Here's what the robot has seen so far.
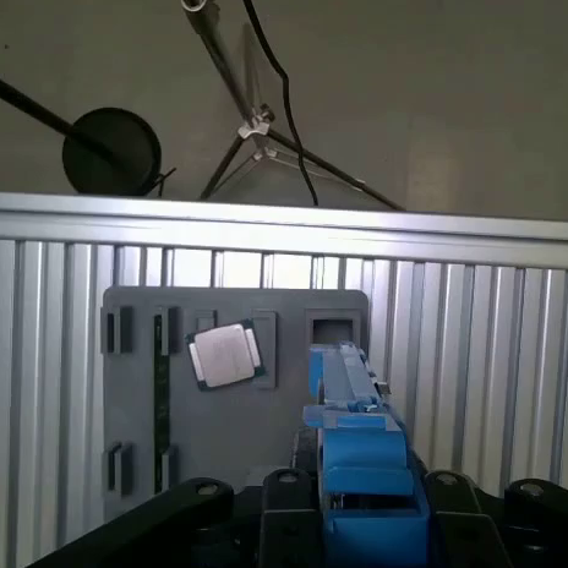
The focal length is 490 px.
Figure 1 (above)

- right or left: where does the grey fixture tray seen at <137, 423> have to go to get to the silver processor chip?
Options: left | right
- right
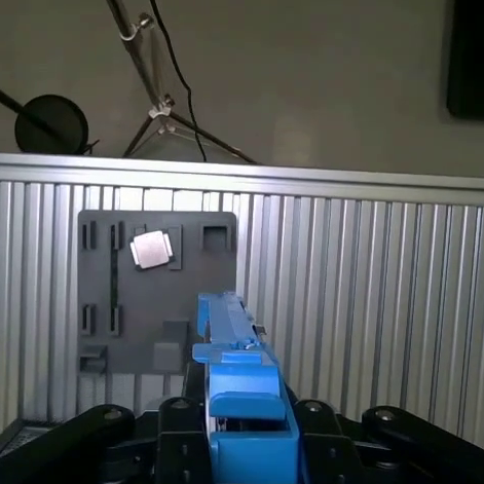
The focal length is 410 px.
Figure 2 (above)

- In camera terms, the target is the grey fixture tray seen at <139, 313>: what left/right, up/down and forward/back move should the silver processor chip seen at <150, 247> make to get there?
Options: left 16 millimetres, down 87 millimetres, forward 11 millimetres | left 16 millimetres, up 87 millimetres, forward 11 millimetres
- left 16 millimetres, down 87 millimetres, forward 11 millimetres
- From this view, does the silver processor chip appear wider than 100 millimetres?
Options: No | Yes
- No
